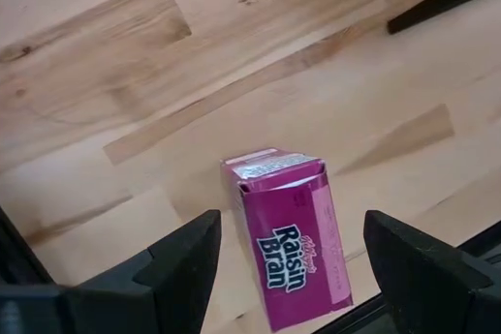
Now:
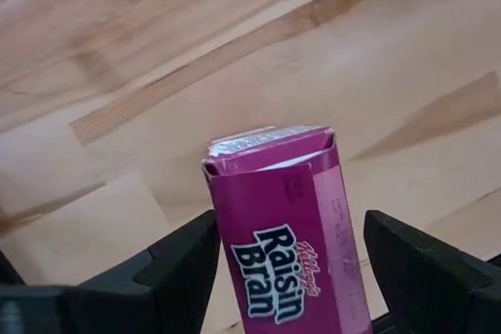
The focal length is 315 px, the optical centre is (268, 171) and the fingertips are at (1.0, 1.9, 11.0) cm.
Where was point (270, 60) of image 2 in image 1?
[271, 94]
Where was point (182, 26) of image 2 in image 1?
[199, 67]
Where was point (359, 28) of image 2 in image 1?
[341, 69]
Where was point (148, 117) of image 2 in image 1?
[170, 141]
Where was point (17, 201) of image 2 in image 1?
[53, 215]
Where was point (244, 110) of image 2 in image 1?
[250, 134]
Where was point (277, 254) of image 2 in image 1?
[288, 244]
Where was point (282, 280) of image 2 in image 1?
[291, 262]
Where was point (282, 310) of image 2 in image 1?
[291, 282]
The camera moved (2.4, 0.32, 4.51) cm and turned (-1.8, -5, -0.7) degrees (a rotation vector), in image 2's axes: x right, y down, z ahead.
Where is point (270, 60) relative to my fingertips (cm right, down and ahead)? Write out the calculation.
In image 1: (271, 94)
Lens distortion: small
Without the rotation = (271, 94) rotated by (1.8, 5, 0.7) degrees = (300, 83)
Parallax in x = 300 - 270 = 30 px
Pixels from centre = 300 - 268 = 32 px
Depth = (focal length * move right - pixels from centre * move ahead) / parallax = (315 * 2.4 - 32 * 4.51) / 30 = (756 - 144.32) / 30 = 611.68 / 30 = 20.4 cm
Right of the camera = (x - centre x) * depth / focal length = (270 - 268) * 20.4 / 315 = 0.1 cm
Down from the camera = (y - centre y) * depth / focal length = (60 - 171) * 20.4 / 315 = -7.2 cm
Offset = (right, down, depth) - fingertips = (0.1, -7.2, 20.4) - (1.0, 1.9, 11.0) = (-0.9, -9.1, 9.4) cm
Between the fingers? no
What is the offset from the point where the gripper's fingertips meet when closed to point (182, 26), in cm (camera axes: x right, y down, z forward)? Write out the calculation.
In image 1: (199, 67)
Lens distortion: small
Without the rotation = (199, 67) rotated by (1.8, 5, 0.7) degrees = (228, 57)
Parallax in x = 228 - 182 = 46 px
Pixels from centre = 228 - 268 = -40 px
Depth = (focal length * move right - pixels from centre * move ahead) / parallax = (315 * 2.4 - (-40) * 4.51) / 46 = (756 - (-180.4)) / 46 = 936.4 / 46 = 20.4 cm
Right of the camera = (x - centre x) * depth / focal length = (182 - 268) * 20.4 / 315 = -5.6 cm
Down from the camera = (y - centre y) * depth / focal length = (26 - 171) * 20.4 / 315 = -9.4 cm
Offset = (right, down, depth) - fingertips = (-5.6, -9.4, 20.4) - (1.0, 1.9, 11.0) = (-6.6, -11.3, 9.4) cm
Between the fingers? no
